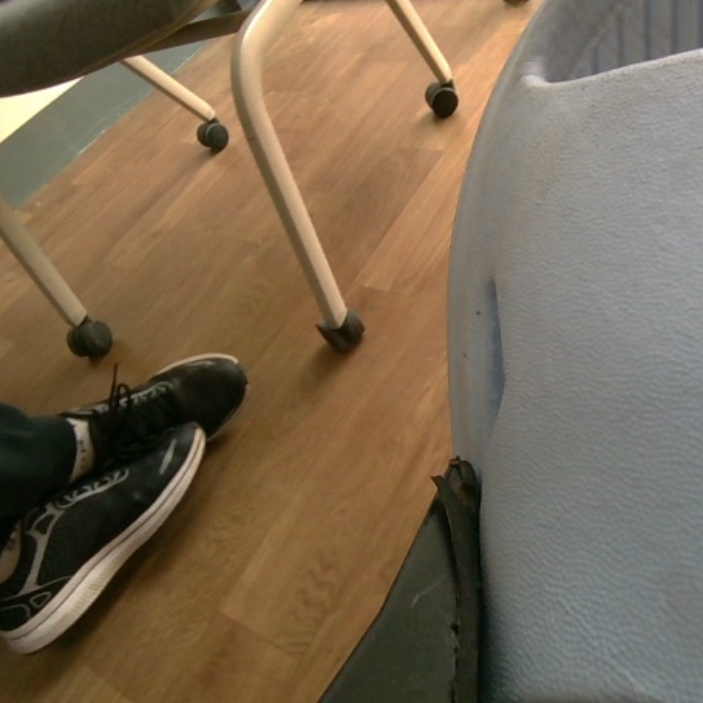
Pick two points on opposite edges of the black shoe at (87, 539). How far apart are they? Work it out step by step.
Physical span ≈ 9.6 cm
Opposite edges: (48, 502), (119, 568)
Apparent span = √((119 - 48)² + (568 - 502)²) = 97 px
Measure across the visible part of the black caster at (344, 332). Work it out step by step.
Physical span ≈ 4.5 cm
Opposite edges: (328, 341), (362, 323)
Apparent span = √((362 - 328)² + (341 - 323)²) = 38 px
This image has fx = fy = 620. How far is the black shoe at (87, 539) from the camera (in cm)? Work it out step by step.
Depth = focal length · physical span / apparent span = 620 · 9.6 / 97 = 61.4 cm
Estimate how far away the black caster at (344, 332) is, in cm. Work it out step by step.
Depth = focal length · physical span / apparent span = 620 · 4.5 / 38 = 73.4 cm
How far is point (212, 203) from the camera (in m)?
1.064
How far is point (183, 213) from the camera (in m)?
1.067
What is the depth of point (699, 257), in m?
0.065
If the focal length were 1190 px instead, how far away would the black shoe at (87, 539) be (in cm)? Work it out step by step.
Depth = focal length · physical span / apparent span = 1190 · 9.6 / 97 = 117.8 cm
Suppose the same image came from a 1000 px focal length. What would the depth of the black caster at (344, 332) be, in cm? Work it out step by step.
Depth = focal length · physical span / apparent span = 1000 · 4.5 / 38 = 118.4 cm
